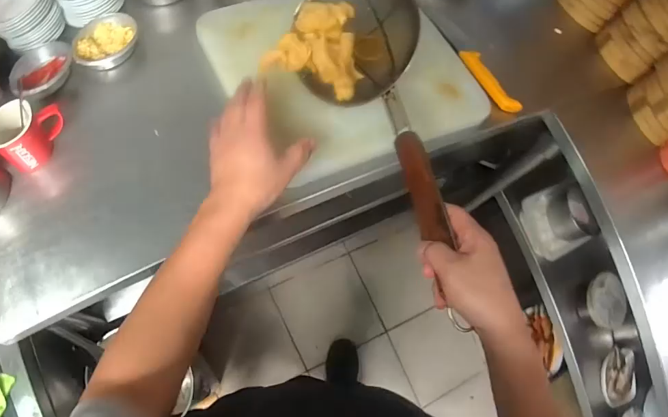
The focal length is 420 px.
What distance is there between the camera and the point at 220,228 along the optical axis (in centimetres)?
40.1

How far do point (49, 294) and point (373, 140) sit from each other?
47.9 centimetres

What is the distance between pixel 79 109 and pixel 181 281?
15.23 inches

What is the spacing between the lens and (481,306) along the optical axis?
0.35 metres

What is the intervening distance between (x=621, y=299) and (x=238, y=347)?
116.6cm

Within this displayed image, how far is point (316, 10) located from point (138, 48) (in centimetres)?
32.0

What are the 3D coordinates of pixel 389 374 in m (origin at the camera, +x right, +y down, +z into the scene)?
(0.190, 0.534, 1.292)

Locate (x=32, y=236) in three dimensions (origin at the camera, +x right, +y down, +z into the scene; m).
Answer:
(-0.417, 0.022, 0.477)

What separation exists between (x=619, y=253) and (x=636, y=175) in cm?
27.1

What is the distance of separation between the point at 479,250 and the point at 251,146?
0.832 feet

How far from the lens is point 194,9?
727mm

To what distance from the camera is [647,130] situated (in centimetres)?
79.0

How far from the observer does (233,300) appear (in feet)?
4.42

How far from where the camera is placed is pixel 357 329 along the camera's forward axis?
4.416 ft

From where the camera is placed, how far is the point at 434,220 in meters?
0.43

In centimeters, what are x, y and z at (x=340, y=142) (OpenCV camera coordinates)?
(0.9, -8.9, 56.7)

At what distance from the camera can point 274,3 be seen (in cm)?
62.7

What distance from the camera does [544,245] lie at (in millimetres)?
971
